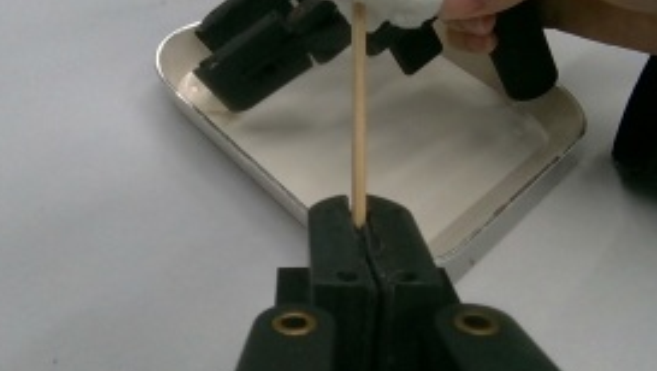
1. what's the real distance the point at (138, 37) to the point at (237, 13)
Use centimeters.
6.3
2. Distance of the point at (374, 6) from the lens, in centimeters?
11.4
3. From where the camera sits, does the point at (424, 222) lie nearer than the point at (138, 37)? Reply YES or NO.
YES
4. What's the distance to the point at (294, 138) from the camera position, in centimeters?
21.9
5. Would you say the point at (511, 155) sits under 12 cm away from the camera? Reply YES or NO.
NO
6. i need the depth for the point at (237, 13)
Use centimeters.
21.7
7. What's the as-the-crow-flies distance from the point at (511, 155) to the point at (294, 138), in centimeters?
9.7
